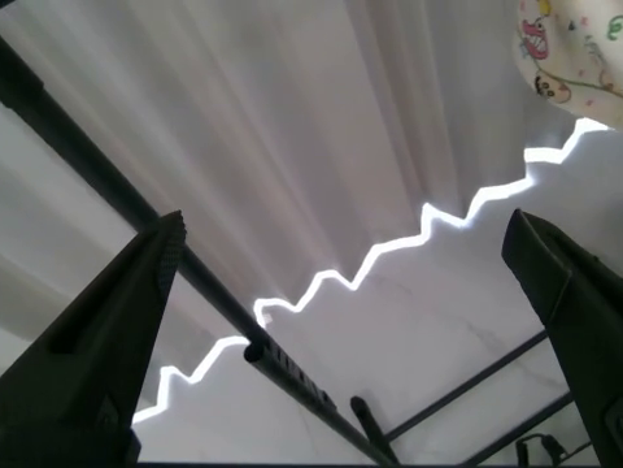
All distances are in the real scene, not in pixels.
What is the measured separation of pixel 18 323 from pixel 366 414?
31.61 inches

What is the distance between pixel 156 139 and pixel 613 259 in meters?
1.134

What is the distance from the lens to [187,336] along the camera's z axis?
44.46 inches

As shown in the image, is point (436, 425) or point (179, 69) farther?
point (436, 425)

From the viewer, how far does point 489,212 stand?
127.5 centimetres

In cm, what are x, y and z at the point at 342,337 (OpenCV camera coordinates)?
(8.7, 29.6, 120.8)

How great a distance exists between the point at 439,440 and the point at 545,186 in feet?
2.521

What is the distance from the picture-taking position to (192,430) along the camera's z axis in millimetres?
1174

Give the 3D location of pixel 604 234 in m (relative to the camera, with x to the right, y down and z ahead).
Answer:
(0.793, 0.002, 1.137)

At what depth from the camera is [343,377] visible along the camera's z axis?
1.143 metres

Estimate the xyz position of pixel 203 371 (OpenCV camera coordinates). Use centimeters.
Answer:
(-31.9, 40.5, 124.1)

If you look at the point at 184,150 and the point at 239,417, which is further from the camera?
the point at 239,417

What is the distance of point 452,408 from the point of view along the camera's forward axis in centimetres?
101.7

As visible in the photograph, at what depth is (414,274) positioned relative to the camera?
48.95 inches

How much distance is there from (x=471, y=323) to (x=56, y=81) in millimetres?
1051

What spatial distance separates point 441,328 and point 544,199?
48.7 cm

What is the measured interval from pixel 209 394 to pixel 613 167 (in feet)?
4.340

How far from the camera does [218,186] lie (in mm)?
824

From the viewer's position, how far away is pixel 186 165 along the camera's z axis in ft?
2.472

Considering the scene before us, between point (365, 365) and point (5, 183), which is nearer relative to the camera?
point (5, 183)

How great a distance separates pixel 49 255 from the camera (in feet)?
2.490
